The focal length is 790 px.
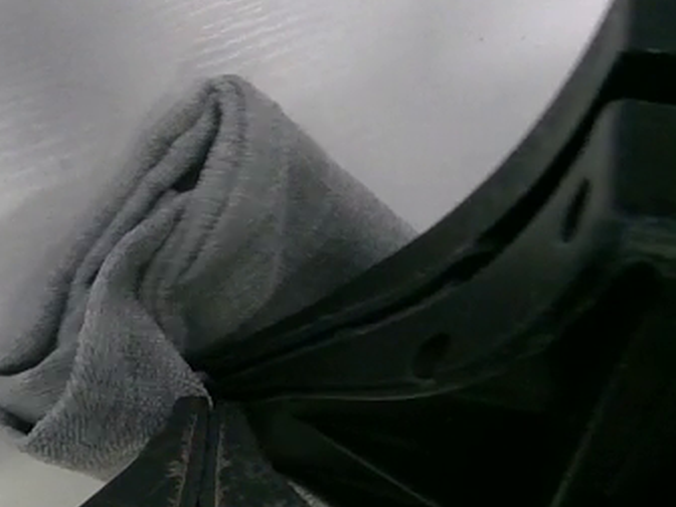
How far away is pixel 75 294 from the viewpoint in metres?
0.159

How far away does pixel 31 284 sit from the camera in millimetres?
158

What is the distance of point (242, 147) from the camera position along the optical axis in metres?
0.163

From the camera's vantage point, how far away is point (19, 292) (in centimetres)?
15.7

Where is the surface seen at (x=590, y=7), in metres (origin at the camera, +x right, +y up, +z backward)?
(0.070, 0.069, -0.238)

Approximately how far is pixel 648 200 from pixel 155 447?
0.071 meters

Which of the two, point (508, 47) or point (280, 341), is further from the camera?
point (508, 47)

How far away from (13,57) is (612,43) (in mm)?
106

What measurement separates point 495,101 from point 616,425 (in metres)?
0.139

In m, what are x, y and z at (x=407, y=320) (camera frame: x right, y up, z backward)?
(0.011, -0.011, -0.125)

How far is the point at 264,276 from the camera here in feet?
0.562

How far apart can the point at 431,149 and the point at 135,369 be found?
0.344 feet

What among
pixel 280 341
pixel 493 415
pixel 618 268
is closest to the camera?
pixel 618 268

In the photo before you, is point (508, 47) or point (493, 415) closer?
point (493, 415)

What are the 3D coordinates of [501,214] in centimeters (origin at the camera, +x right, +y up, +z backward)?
(2.4, 0.5, -12.0)

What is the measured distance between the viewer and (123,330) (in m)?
0.145

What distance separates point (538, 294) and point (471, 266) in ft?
0.089

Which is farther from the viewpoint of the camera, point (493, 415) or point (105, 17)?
point (105, 17)

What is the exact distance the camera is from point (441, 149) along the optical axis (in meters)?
0.216

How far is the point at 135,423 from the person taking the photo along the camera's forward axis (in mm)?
148

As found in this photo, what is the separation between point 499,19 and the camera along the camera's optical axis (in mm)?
219

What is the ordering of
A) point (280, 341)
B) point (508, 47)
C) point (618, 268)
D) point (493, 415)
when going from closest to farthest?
point (618, 268)
point (493, 415)
point (280, 341)
point (508, 47)

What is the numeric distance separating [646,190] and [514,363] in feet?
0.101
